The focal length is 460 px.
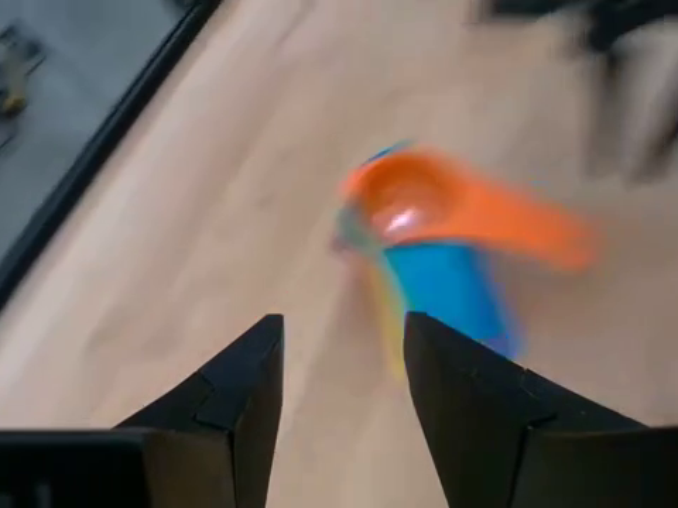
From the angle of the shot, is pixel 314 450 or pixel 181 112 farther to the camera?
pixel 181 112

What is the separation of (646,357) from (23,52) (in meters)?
3.093

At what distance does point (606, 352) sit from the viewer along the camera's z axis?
0.269m

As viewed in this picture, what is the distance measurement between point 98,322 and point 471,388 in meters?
0.365

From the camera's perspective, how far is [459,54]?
40.6 centimetres

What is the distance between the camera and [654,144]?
257 millimetres

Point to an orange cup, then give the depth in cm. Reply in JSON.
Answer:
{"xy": [417, 212], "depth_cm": 27.7}

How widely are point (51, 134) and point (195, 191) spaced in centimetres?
201.2

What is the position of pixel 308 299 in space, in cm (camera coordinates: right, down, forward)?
(-2.3, 3.3, 32.9)

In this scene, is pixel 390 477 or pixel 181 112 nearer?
pixel 390 477

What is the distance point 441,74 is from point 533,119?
91 mm

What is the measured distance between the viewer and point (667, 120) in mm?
247

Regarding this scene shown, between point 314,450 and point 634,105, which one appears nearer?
point 314,450

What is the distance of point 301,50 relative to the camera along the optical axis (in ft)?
1.509

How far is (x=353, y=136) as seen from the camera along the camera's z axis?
15.39 inches

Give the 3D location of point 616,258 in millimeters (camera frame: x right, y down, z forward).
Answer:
(171, 3, 294)

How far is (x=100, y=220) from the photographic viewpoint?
417mm

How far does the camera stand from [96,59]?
2.161 m
